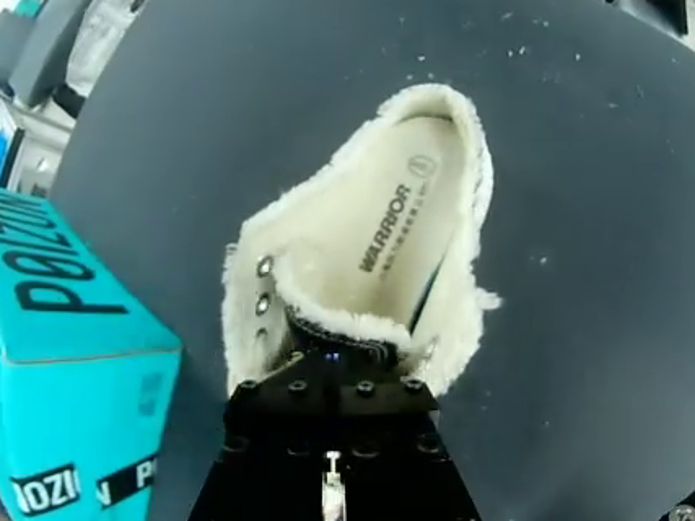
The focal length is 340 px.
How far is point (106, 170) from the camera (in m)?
0.34
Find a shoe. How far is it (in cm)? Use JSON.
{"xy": [358, 259], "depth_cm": 17.5}
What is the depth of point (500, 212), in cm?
18.8
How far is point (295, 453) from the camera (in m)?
0.07
